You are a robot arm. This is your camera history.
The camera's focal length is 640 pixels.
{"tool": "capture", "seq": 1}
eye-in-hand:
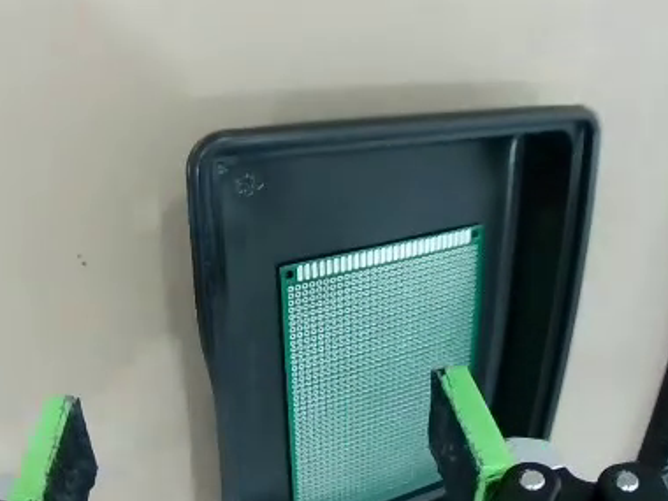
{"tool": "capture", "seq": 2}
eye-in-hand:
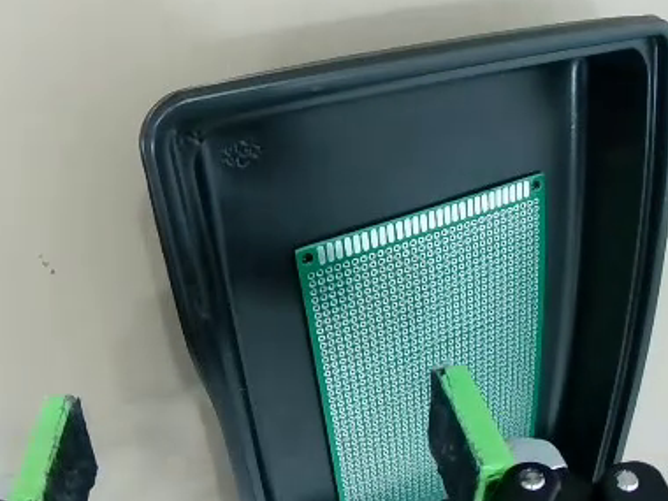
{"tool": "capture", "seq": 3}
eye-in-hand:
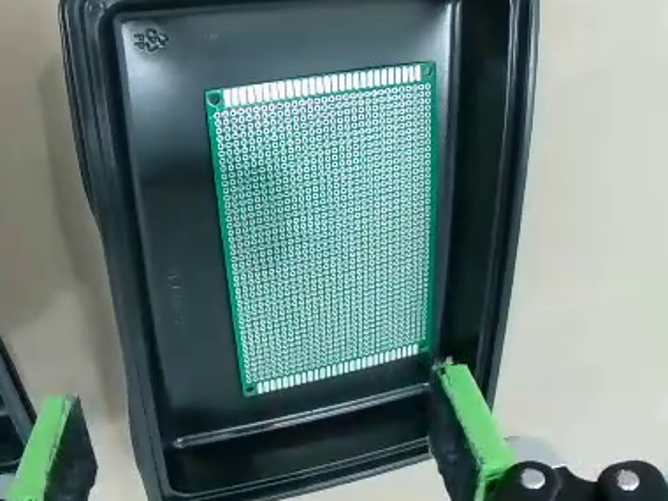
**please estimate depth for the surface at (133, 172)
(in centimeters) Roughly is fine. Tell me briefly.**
About 19 centimeters from the camera.

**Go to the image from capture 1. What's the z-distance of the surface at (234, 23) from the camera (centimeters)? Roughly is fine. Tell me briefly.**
Close to 17 centimeters.

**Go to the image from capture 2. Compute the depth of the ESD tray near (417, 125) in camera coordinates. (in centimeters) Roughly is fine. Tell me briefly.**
Somewhere near 16 centimeters.

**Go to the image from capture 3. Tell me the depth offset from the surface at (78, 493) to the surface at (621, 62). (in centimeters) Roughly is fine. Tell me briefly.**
It's 12 centimeters deeper.

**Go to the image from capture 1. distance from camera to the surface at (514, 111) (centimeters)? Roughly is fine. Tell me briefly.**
About 18 centimeters from the camera.

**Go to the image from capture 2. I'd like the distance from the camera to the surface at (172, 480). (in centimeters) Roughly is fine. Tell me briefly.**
Estimated at 17 centimeters.

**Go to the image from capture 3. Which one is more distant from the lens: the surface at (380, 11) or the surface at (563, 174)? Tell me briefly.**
The surface at (563, 174), I'd say.

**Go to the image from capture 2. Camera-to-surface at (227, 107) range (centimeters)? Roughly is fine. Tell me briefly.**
About 11 centimeters.

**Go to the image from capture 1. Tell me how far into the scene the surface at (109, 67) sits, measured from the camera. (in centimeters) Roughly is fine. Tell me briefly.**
The depth is 16 centimeters.

